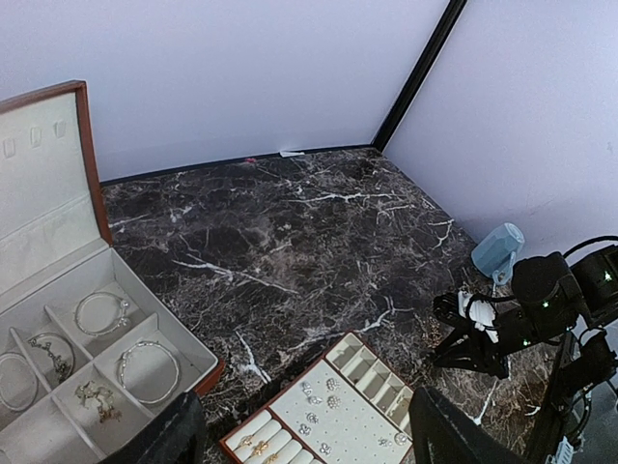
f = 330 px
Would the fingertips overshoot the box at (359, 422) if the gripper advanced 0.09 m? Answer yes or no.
No

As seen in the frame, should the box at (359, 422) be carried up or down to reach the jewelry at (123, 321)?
Up

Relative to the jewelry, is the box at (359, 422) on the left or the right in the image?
Right

